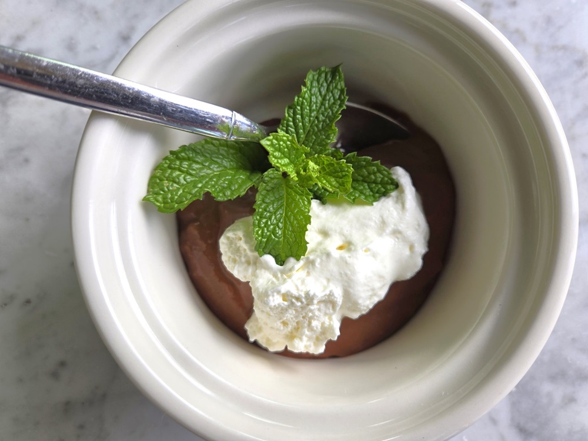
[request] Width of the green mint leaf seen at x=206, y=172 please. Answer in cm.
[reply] 1.1 centimetres
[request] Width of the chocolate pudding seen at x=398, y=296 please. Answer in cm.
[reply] 5.4 centimetres
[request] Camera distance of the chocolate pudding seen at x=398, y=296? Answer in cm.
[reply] 15.7 centimetres
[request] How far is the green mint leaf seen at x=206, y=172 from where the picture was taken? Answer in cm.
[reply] 14.8 centimetres
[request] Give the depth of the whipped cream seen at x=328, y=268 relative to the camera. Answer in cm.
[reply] 14.6 centimetres
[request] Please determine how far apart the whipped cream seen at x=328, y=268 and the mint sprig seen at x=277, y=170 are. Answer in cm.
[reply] 2.1 centimetres
